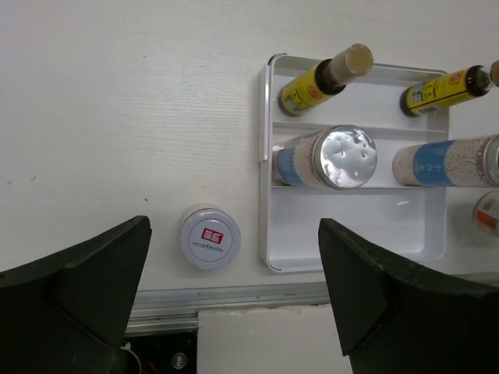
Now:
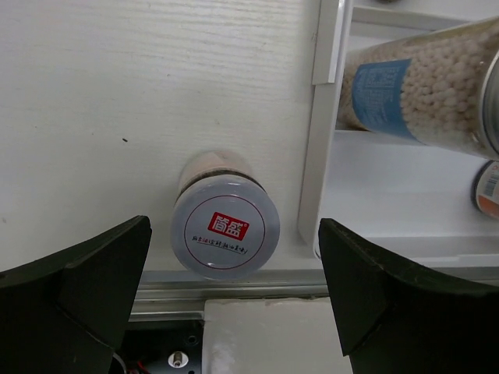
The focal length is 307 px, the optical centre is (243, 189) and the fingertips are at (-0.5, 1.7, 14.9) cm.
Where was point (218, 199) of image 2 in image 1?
[206, 220]
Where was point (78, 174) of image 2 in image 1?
[114, 222]
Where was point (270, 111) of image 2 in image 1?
[234, 179]
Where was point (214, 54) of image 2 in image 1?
[200, 147]
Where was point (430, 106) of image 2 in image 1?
[302, 167]
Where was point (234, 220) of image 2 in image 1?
[215, 232]
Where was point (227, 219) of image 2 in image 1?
[211, 231]
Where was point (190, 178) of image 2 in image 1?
[189, 215]
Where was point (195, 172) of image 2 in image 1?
[191, 212]
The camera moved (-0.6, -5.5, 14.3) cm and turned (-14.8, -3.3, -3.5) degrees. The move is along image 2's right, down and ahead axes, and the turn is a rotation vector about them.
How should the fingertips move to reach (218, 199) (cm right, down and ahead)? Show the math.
Match in image 1: (206, 220)
Lens distortion: small
Without the rotation = (206, 220) rotated by (14.8, 3.3, 3.5) degrees = (224, 138)
Parallax in y = 138 - 199 = -61 px
Pixels from centre = 138 - 189 = -51 px
Depth = (focal length × move down - pixels from centre × move ahead) / parallax = (307 × (-5.5) - (-51) × 14.3) / (-61) = (-1688.5 - (-729.3)) / (-61) = -959.2 / (-61) = 15.7 cm
Right of the camera = (x - centre x) × depth / focal length = (218 - 243) × 15.7 / 307 = -1.3 cm
Down from the camera = (y - centre y) × depth / focal length = (199 - 189) × 15.7 / 307 = 0.5 cm
From the fingertips = (right, down, depth) - fingertips = (-1.3, 0.5, 15.7) - (-0.5, 1.7, 14.9) = (-0.8, -1.2, 0.8) cm
Between the fingers? maybe
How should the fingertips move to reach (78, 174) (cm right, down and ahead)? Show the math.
Match in image 1: (114, 222)
Lens distortion: small
Without the rotation = (114, 222) rotated by (14.8, 3.3, 3.5) degrees = (134, 135)
Parallax in x = 134 - 78 = 56 px
Pixels from centre = 134 - 243 = -109 px
Depth = (focal length × move right - pixels from centre × move ahead) / parallax = (307 × (-0.6) - (-109) × 14.3) / 56 = (-184.2 - (-1558.7)) / 56 = 1374.5 / 56 = 24.5 cm
Right of the camera ≈ -13.3 cm
Down from the camera ≈ -1.2 cm
From the fingertips = (right, down, depth) - fingertips = (-13.3, -1.2, 24.5) - (-0.5, 1.7, 14.9) = (-12.8, -2.9, 9.6) cm
Between the fingers? no
